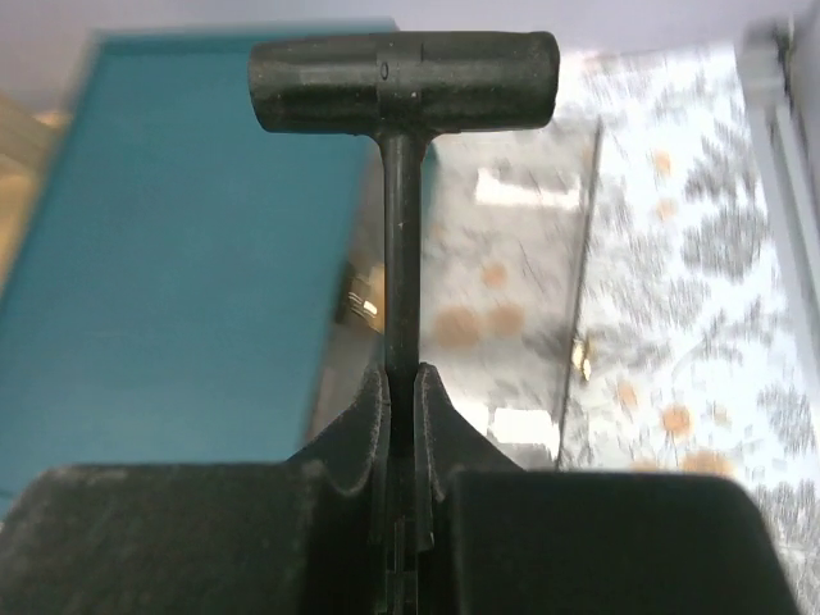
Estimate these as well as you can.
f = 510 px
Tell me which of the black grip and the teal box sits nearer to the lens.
The nearer one is the black grip.

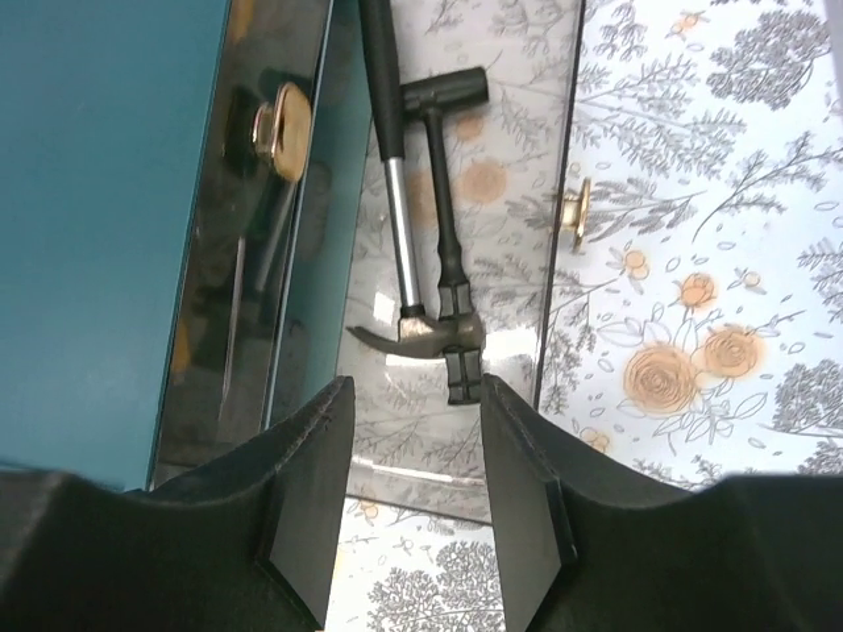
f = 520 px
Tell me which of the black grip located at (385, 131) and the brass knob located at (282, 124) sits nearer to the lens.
The nearer one is the brass knob.

